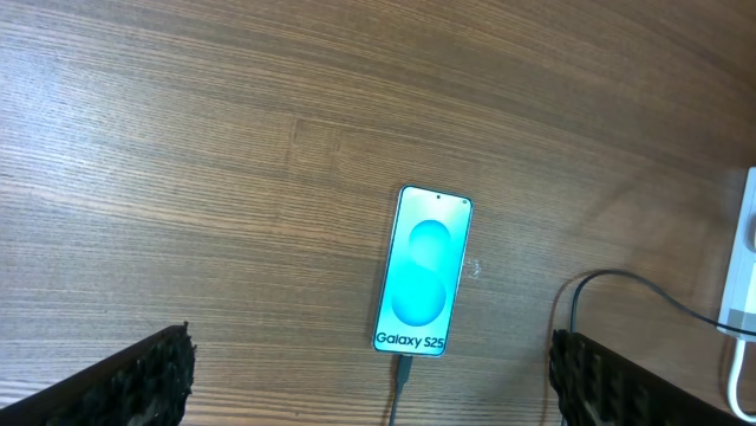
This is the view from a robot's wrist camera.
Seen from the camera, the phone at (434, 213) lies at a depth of 34.0 cm.
